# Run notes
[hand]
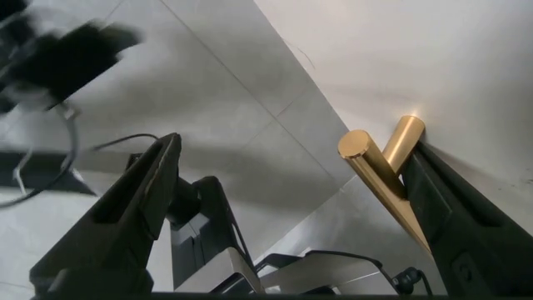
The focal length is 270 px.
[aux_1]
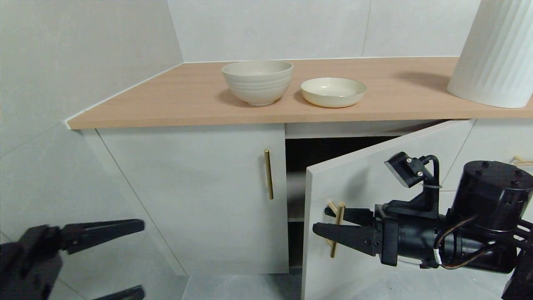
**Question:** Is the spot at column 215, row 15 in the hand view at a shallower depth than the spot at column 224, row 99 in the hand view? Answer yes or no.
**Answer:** Yes

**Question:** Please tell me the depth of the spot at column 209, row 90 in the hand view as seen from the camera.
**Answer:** 59.4 centimetres

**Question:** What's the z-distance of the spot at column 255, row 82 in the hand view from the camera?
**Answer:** 60.3 centimetres

